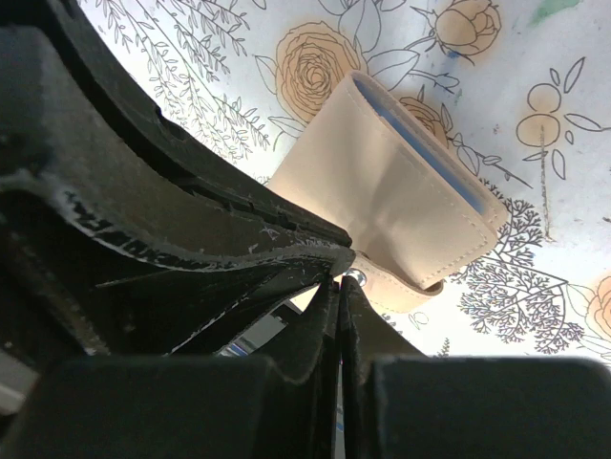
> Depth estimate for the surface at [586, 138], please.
Approximately 118 mm.
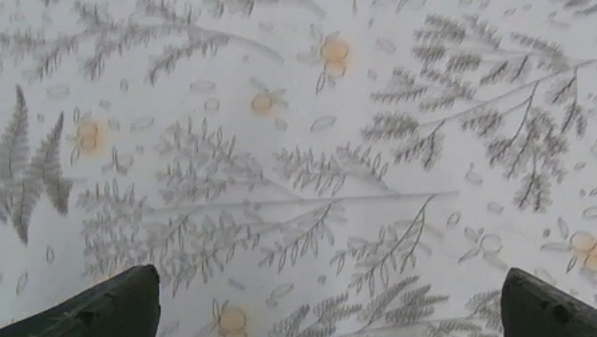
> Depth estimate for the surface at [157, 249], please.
Approximately 235 mm.
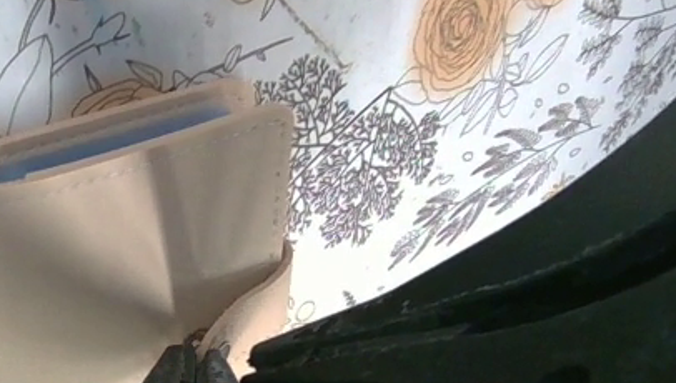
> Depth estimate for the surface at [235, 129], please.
Approximately 134 mm.
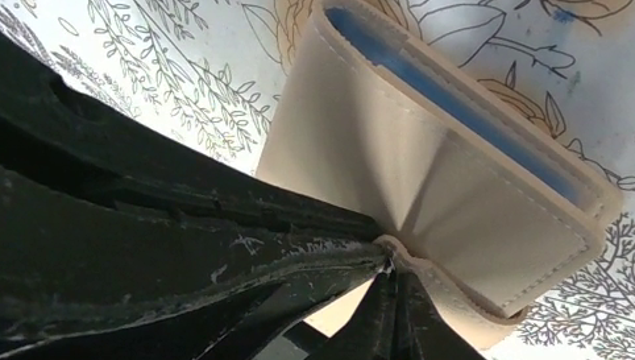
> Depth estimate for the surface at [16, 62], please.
Approximately 82 mm.
